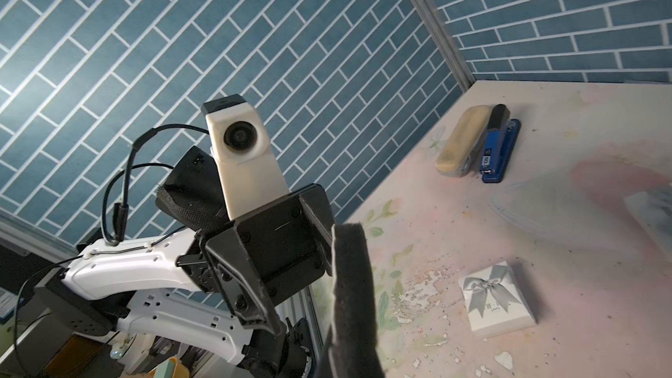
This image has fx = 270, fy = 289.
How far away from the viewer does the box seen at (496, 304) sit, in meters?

0.352

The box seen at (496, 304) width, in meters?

0.071

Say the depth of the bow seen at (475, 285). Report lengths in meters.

0.377

